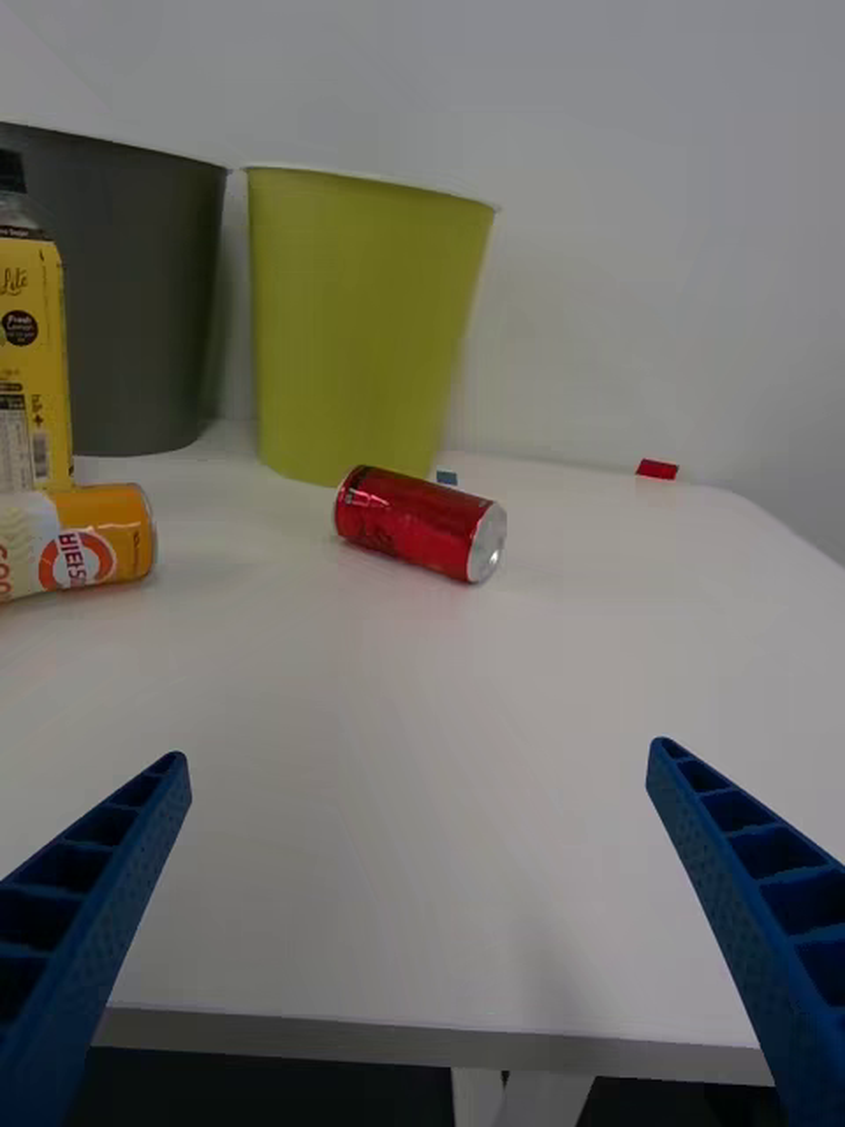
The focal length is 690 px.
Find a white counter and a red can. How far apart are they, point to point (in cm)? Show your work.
White counter: pixel (439, 793), depth ~ 26.7 cm
Red can: pixel (419, 523), depth ~ 43.1 cm
Difference across the image ~ 11.4 cm
Depth difference = 43.1 - 26.7 = 16.4 cm
Straight-line distance = sqrt(difference across the image**2 + depth difference**2) = sqrt(11.4**2 + 16.4**2) = 20.0 cm
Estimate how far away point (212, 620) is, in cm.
35.7
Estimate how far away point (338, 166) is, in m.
0.606
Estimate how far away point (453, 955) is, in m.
0.205
